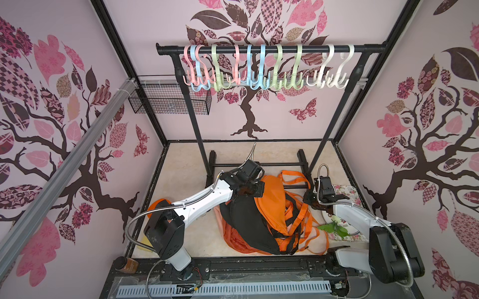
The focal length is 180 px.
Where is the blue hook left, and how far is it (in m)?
(192, 49), 0.512 m
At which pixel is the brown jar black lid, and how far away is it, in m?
(130, 265), 0.715 m
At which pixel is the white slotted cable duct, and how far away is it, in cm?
(321, 285), 71.7 cm
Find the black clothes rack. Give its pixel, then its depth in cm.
(364, 51), 52.9 cm
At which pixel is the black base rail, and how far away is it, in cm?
(262, 269), 76.2 cm
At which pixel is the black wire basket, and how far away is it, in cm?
(161, 100), 123.5 cm
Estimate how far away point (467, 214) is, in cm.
55.1
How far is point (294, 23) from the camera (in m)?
0.762
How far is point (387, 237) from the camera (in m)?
0.436
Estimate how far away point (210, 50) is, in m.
0.512
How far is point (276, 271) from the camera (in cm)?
75.4
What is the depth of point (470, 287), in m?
0.548
